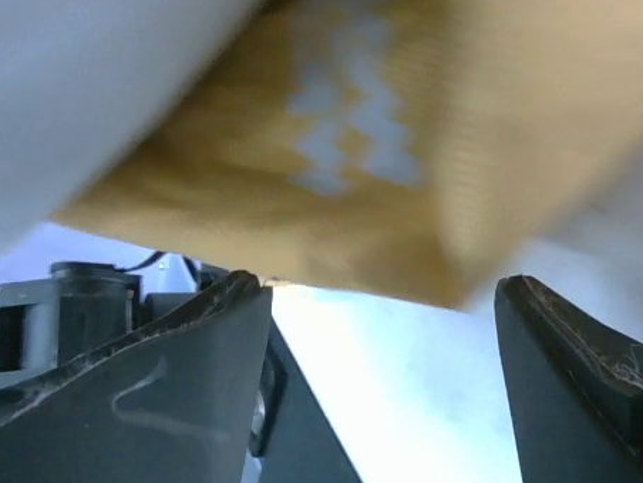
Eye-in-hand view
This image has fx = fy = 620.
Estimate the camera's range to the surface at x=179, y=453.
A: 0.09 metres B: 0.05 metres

A

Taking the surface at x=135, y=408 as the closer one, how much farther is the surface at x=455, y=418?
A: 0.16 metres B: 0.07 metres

A

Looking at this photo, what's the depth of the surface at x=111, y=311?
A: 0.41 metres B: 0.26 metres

A

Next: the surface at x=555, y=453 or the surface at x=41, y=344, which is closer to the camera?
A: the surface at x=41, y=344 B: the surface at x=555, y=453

B

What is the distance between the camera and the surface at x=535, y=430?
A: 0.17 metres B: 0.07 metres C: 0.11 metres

C

